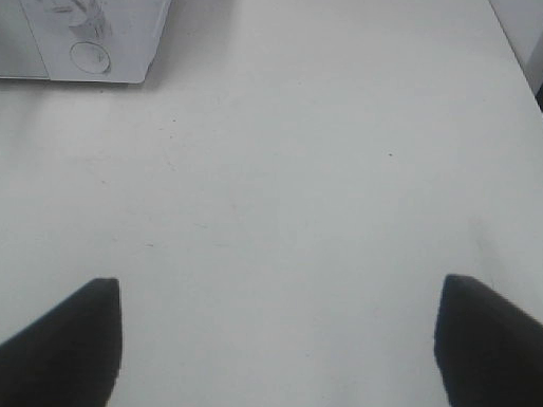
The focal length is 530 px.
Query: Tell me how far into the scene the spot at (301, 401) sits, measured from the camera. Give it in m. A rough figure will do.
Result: 0.35 meters
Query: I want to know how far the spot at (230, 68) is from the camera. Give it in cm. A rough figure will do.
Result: 56 centimeters
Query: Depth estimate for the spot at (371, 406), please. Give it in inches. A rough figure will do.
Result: 14 inches
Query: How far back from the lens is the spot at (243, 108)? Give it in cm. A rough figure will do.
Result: 52 centimeters
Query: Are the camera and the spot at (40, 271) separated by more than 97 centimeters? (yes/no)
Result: no
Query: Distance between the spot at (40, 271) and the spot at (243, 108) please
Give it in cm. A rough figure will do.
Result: 24 centimeters
